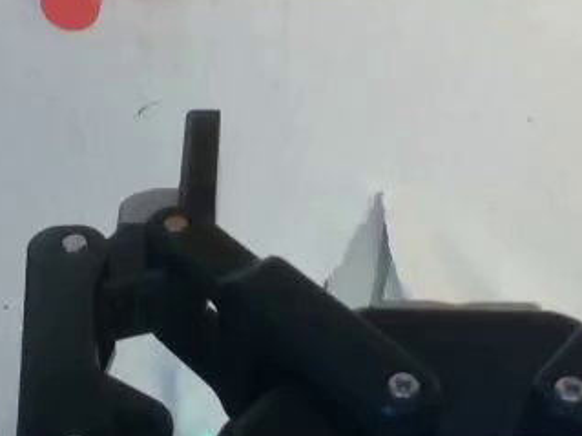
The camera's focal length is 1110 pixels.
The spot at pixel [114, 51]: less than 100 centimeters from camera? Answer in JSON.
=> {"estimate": true}
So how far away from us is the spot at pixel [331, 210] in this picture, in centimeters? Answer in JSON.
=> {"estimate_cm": 71.0}
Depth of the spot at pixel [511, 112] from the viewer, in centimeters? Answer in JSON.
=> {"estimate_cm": 65.5}
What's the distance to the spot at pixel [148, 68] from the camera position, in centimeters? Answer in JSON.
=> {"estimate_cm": 63.9}
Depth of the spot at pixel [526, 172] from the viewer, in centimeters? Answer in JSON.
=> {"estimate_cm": 68.6}
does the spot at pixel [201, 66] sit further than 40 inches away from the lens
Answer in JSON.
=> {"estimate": false}
